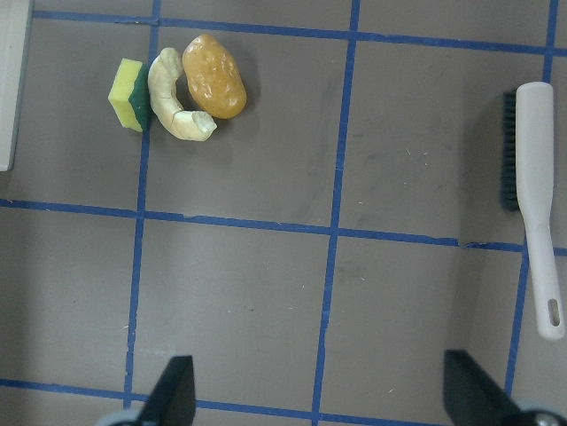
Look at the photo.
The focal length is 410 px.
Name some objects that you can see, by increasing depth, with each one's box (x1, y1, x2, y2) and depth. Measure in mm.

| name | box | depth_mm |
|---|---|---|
| white brush | [516, 82, 565, 340] | 444 |
| green yellow sponge | [108, 59, 151, 132] | 456 |
| brown potato | [183, 34, 246, 119] | 459 |
| beige cashew-shaped object | [148, 48, 217, 141] | 473 |
| white tray | [0, 0, 33, 171] | 505 |

